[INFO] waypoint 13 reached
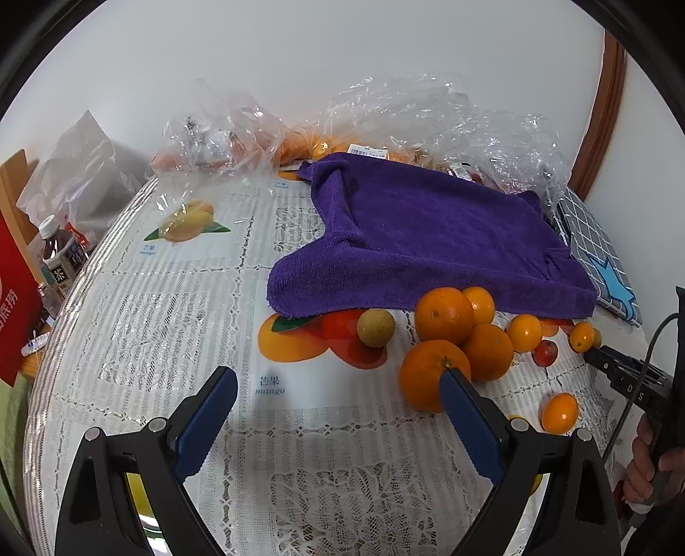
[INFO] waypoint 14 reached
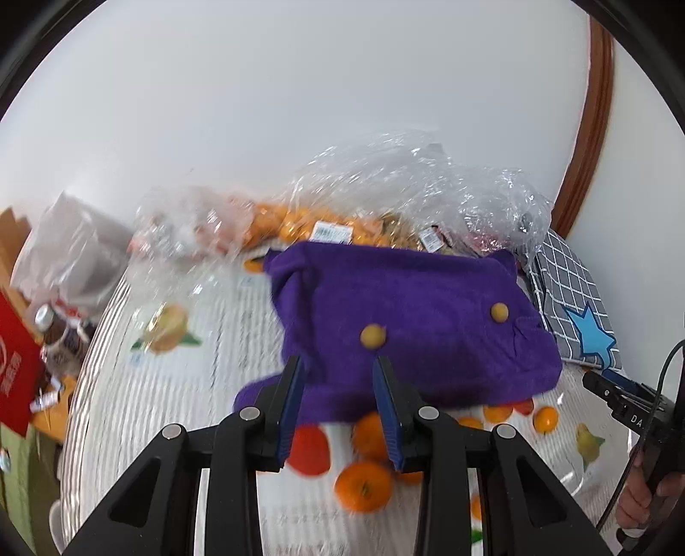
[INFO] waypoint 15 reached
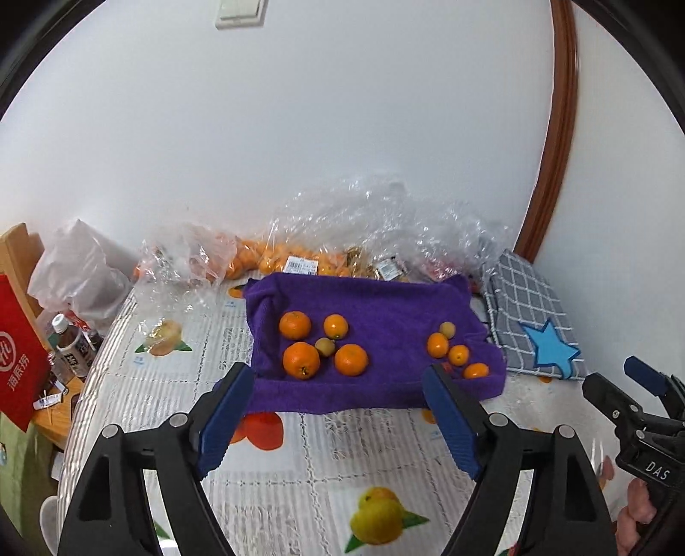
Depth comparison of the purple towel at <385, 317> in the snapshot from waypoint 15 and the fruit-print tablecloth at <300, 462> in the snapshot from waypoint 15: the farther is the purple towel.
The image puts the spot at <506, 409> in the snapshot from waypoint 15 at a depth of 291 mm.
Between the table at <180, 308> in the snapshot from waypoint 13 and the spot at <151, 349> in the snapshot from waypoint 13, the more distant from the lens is the table at <180, 308> in the snapshot from waypoint 13.
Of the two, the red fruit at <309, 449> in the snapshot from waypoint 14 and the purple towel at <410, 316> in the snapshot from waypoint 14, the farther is the purple towel.
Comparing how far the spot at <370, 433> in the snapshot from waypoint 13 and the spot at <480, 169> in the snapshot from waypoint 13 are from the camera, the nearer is the spot at <370, 433> in the snapshot from waypoint 13.
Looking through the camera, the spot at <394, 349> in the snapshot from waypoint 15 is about 355 mm away.
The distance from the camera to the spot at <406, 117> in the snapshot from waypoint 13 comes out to 352 mm.
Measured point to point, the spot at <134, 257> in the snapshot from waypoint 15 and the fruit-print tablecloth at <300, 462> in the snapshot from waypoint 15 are 574 mm apart.
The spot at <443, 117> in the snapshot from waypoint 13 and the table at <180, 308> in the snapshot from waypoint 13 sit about 459 mm from each other.
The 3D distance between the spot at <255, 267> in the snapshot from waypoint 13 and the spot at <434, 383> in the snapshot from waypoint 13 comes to 150 mm.
